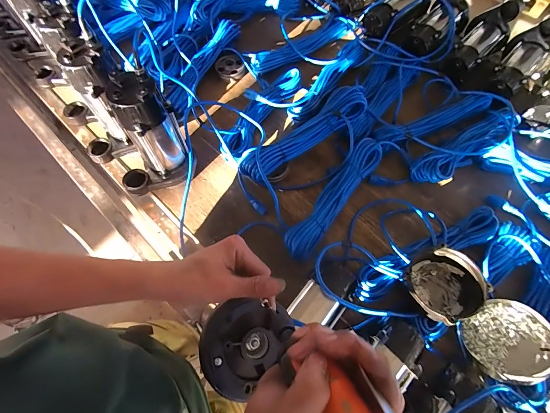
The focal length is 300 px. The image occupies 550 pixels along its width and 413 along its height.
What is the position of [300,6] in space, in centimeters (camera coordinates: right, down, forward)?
(9.1, -70.6, 104.2)

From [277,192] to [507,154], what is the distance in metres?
0.56

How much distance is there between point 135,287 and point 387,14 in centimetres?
107.7

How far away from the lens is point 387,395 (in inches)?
7.26

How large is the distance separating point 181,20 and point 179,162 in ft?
1.90

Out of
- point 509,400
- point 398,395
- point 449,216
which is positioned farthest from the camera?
point 449,216

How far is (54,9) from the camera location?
601mm

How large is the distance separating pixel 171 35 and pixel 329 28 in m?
0.51

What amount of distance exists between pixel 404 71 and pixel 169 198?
0.75 meters

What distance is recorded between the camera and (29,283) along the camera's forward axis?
0.994ft

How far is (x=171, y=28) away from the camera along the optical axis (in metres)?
0.95

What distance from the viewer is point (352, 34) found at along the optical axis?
1.01 m

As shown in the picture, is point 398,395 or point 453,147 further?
point 453,147

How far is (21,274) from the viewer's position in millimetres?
307

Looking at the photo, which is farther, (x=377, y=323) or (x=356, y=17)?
(x=356, y=17)

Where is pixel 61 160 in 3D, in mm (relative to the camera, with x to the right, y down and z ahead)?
(-557, -121, 769)

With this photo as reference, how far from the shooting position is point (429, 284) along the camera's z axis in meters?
0.57

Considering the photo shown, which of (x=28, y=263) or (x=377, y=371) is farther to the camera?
(x=28, y=263)

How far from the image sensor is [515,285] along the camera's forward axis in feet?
2.02

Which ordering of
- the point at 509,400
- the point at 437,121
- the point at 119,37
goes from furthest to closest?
the point at 119,37
the point at 437,121
the point at 509,400

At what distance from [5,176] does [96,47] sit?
1844 mm

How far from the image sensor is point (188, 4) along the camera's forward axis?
1012 mm

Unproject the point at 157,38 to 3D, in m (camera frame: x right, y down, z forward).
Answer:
(-0.377, -0.541, 0.951)
